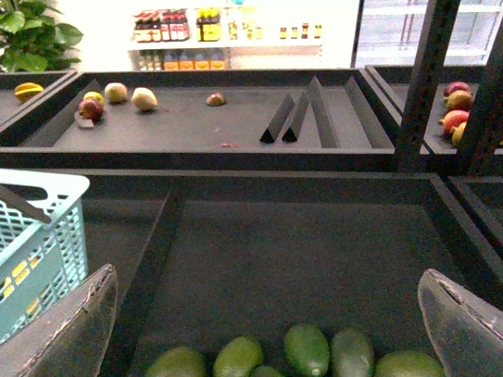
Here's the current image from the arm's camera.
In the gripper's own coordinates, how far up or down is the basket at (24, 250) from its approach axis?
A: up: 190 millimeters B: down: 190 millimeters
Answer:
B
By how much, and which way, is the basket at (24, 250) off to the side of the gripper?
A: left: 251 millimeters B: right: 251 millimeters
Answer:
A
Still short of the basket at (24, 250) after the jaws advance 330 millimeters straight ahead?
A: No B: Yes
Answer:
A
